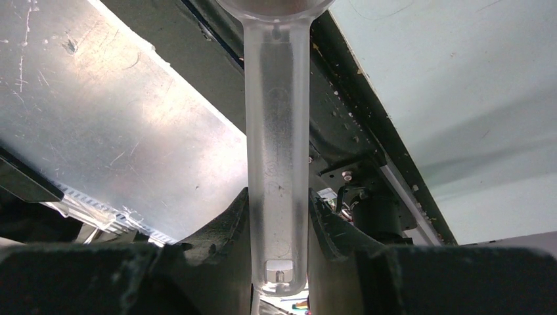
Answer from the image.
**Let me know whether the point at (177, 176) is farther from the camera than 100 cm.**
no

**Let me know whether the point at (161, 204) is farther from the camera than 70 cm.**
no

**Let me know whether the point at (215, 248) is farther from the camera than 3.5 cm.**
yes

**Let me know whether the point at (87, 151) is farther from the camera than 98 cm.**
no

**Let me know whether the point at (377, 165) is farther from the camera than 25 cm.**
yes

**Let me know whether the point at (71, 16) is farther from the camera than 20 cm.**
yes

**Length of the straight line joining the point at (377, 165) and the point at (177, 176)? Report lengths in centimetres.**
approximately 28.3 cm

